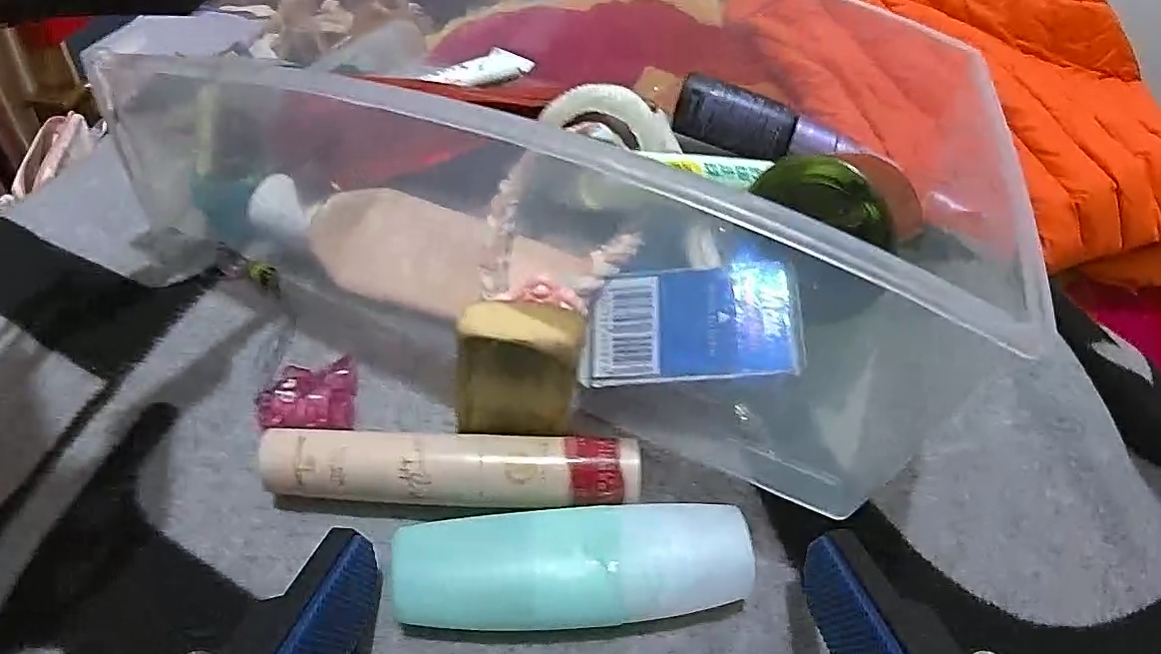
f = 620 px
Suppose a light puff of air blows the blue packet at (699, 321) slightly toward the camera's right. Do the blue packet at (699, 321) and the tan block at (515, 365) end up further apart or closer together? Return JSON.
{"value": "further apart"}
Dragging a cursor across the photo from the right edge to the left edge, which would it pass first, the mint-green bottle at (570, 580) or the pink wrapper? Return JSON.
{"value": "the mint-green bottle"}
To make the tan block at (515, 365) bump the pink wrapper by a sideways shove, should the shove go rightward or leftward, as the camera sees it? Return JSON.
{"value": "leftward"}
